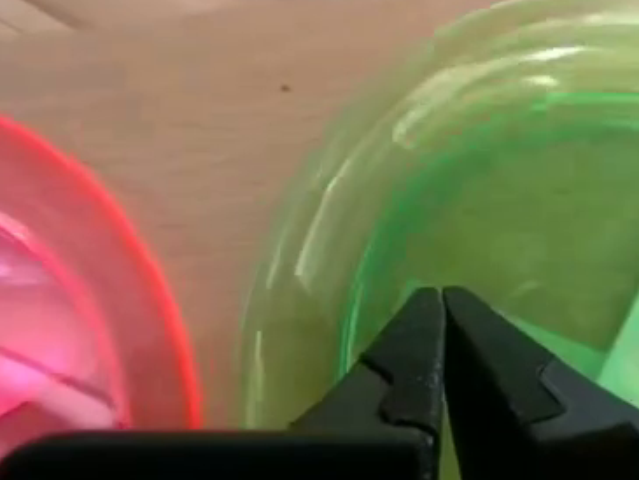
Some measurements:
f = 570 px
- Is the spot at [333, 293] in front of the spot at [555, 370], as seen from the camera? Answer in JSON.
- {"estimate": false}
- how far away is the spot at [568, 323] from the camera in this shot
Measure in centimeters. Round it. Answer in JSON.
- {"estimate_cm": 12}
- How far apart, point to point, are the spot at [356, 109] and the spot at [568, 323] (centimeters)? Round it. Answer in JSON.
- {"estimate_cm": 6}
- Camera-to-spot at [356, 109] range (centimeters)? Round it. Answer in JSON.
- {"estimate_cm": 12}
